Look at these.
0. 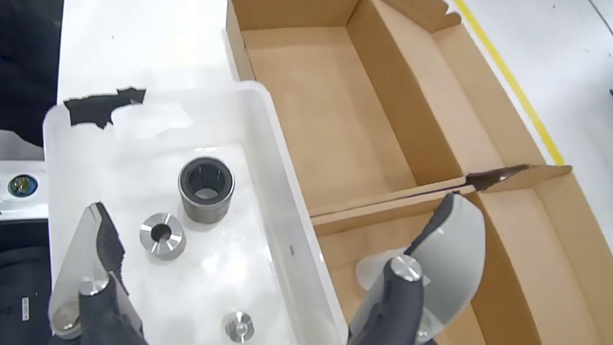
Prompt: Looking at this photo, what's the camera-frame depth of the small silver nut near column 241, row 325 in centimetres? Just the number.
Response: 24

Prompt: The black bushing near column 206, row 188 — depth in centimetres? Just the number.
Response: 30

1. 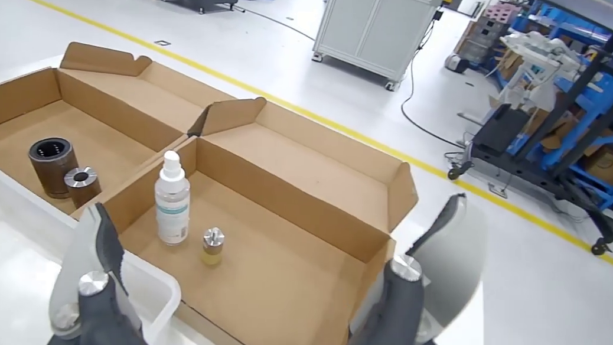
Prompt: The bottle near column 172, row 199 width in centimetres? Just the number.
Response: 4

